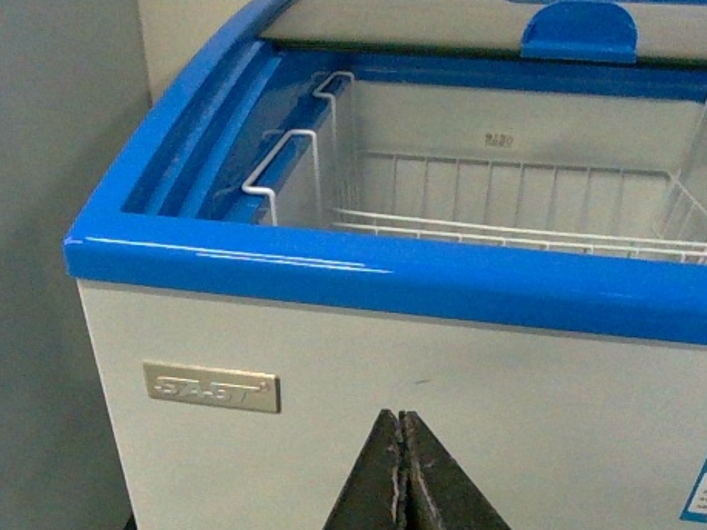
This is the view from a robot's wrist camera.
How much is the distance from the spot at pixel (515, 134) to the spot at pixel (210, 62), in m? 0.442 meters
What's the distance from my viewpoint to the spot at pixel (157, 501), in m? 0.353 meters
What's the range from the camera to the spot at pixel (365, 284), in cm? 26.1 centimeters
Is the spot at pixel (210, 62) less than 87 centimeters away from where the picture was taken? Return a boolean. true
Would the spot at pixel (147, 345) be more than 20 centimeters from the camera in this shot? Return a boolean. true
